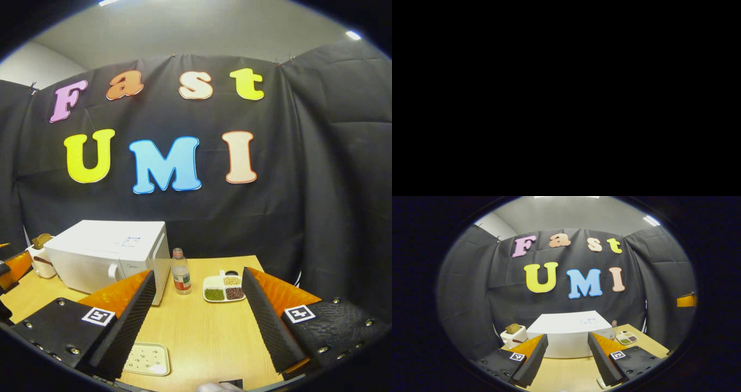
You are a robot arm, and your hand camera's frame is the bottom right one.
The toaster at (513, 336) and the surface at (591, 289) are 826 mm apart.
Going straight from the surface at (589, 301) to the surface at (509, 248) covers 1207 mm.
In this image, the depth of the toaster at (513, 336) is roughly 447 mm.
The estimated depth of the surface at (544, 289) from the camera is 807 mm.
